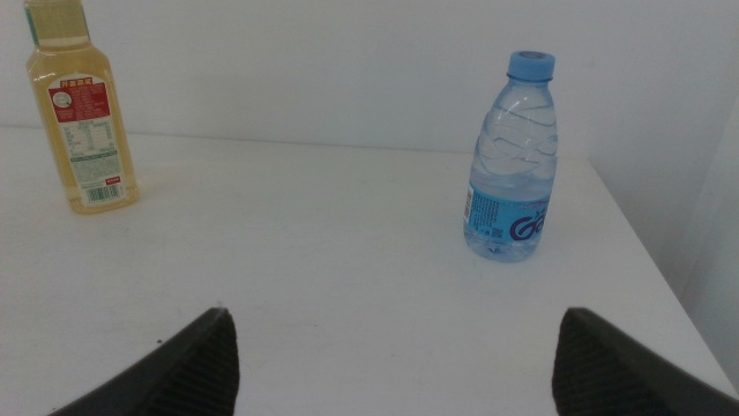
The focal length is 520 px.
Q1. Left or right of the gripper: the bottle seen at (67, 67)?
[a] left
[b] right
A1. [a]

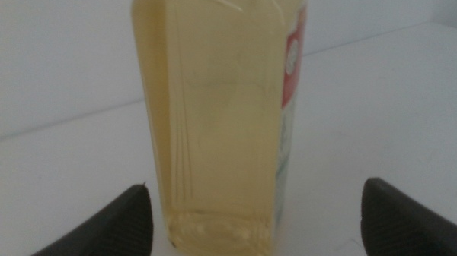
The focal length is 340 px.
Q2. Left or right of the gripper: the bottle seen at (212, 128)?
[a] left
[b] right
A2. [a]

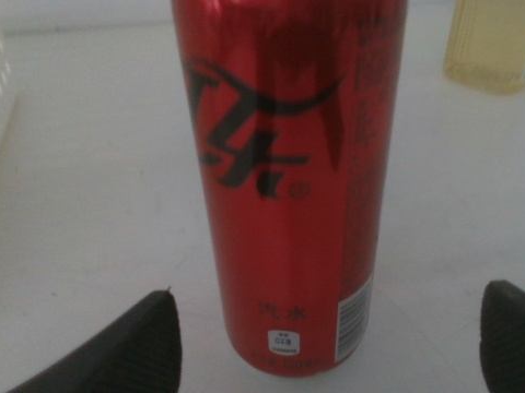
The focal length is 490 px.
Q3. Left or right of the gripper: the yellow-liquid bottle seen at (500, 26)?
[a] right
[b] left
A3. [a]

